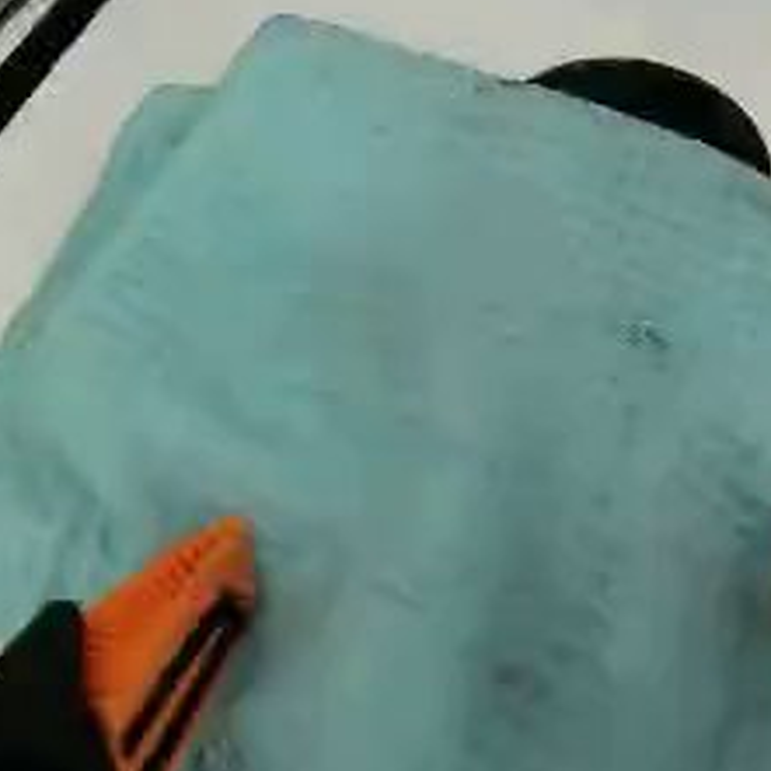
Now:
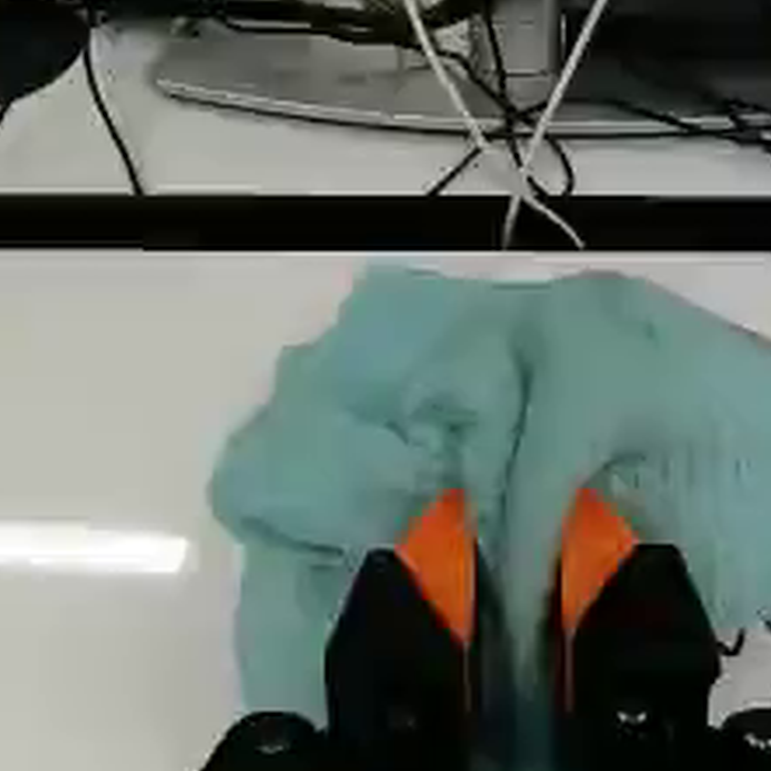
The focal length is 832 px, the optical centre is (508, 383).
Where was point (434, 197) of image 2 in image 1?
out of view
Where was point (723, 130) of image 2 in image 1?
out of view
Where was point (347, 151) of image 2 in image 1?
out of view
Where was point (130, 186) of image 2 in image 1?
out of view
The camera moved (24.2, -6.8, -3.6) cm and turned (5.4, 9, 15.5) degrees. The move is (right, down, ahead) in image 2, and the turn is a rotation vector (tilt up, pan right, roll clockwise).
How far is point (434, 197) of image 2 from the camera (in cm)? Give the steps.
In image 1: out of view, so can't triangulate
Estimated depth ≈ 35.4 cm
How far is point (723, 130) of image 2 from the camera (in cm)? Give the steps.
In image 1: out of view, so can't triangulate
Estimated depth ≈ 36.3 cm
